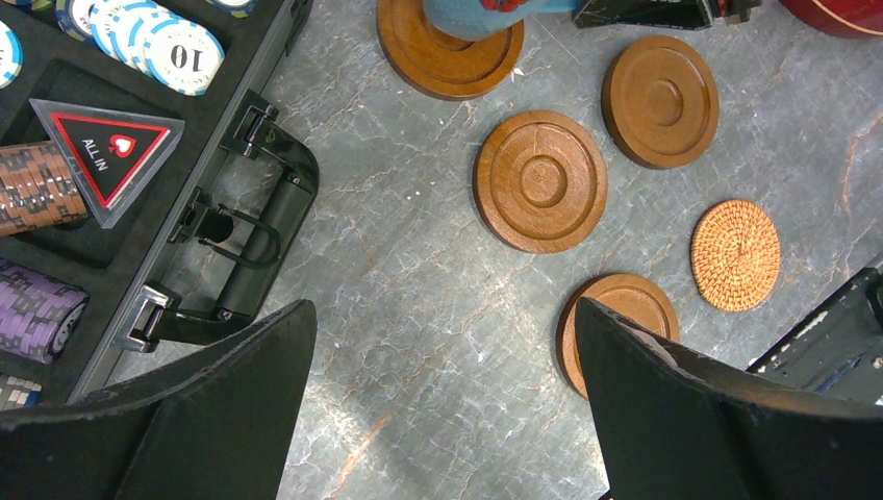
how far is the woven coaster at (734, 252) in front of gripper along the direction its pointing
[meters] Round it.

0.17

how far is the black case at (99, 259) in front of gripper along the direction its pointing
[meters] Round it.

0.07

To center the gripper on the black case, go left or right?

left

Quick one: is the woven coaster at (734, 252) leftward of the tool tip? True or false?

False

